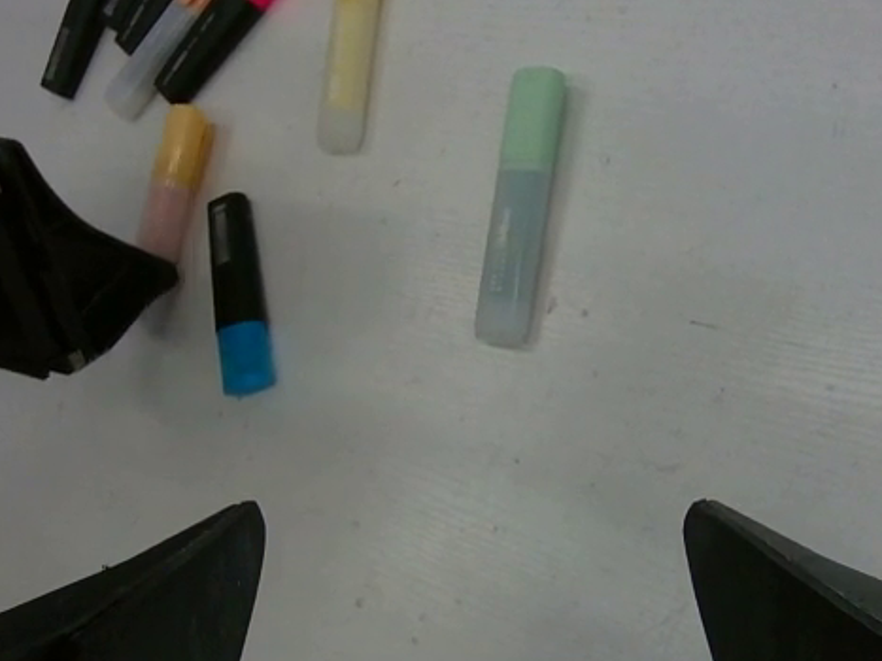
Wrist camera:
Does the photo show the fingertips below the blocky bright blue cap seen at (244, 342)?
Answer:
yes
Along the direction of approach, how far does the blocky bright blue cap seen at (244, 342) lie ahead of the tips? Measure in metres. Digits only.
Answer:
0.171
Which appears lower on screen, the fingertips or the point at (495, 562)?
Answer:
the point at (495, 562)
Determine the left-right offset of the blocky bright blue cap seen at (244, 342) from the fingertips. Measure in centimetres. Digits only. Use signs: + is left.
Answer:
+11.4
